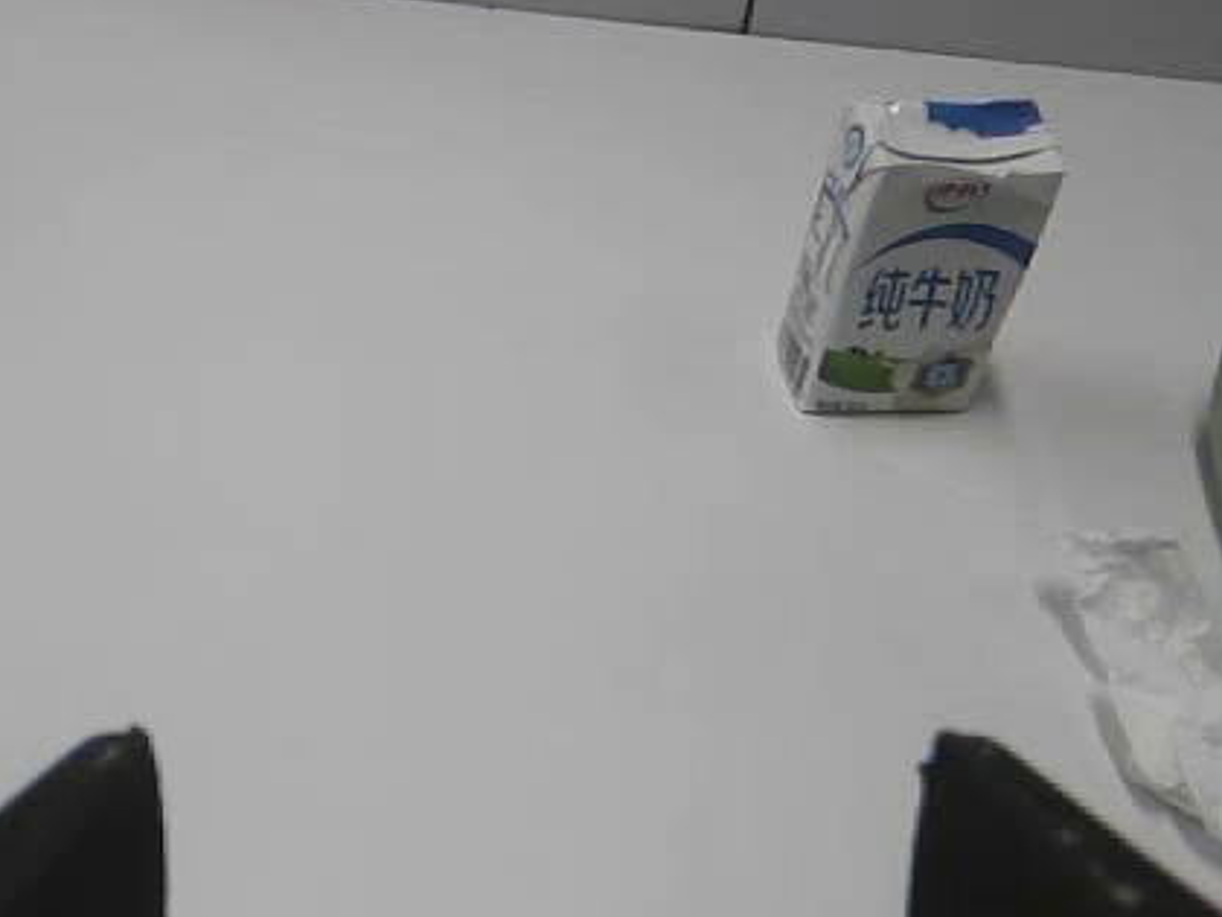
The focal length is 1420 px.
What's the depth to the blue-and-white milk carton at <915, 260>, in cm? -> Approximately 47.3 centimetres.
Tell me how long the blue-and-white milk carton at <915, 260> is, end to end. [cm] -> Best guess, 11.5 centimetres.
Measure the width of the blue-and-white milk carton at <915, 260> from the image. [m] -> Around 0.073 metres, I'd say.
